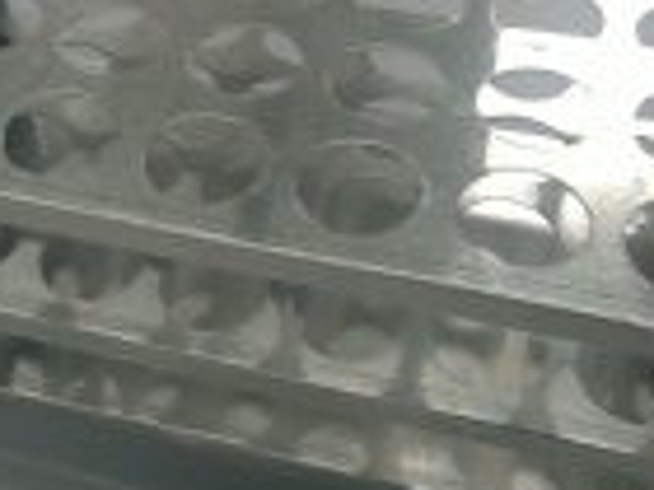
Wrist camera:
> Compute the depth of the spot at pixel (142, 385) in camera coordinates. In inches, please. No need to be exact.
7
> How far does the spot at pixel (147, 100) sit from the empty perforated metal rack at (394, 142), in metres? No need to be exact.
0.04
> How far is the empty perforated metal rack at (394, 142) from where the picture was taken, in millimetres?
154
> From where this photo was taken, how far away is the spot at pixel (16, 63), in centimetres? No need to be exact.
16
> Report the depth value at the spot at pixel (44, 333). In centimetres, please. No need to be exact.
17
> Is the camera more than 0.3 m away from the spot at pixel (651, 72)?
No.
